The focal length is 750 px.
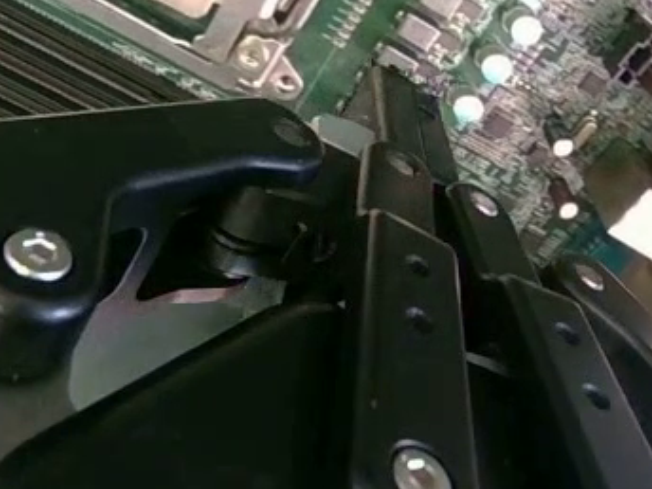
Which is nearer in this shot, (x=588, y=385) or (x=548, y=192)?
(x=588, y=385)

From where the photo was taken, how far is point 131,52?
20.3 cm

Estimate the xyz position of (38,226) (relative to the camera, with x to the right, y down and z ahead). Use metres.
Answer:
(-0.029, -0.002, 0.076)

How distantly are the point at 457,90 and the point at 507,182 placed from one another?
0.04 meters

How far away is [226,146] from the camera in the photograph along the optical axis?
102 mm

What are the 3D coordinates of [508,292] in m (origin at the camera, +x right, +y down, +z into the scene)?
(0.024, 0.006, 0.098)

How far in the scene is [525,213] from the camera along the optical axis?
0.23 meters

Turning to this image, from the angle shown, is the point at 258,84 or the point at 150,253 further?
the point at 258,84

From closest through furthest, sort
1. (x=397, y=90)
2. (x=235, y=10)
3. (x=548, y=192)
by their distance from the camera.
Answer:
(x=397, y=90)
(x=235, y=10)
(x=548, y=192)

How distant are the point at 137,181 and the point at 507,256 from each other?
0.06 meters

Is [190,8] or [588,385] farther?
[190,8]

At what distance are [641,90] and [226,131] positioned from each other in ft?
0.47

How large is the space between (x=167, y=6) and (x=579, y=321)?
0.14 m

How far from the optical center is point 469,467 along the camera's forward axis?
0.228 feet

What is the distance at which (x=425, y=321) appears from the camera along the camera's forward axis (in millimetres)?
85

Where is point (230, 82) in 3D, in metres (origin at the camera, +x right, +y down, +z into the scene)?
(-0.027, -0.045, 0.206)

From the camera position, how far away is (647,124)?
0.21 metres

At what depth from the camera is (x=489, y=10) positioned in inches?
7.56

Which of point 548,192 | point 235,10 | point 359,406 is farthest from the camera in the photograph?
point 548,192

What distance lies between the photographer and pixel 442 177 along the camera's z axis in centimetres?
12.9

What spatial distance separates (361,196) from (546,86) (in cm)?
11.9

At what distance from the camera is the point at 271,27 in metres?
0.19
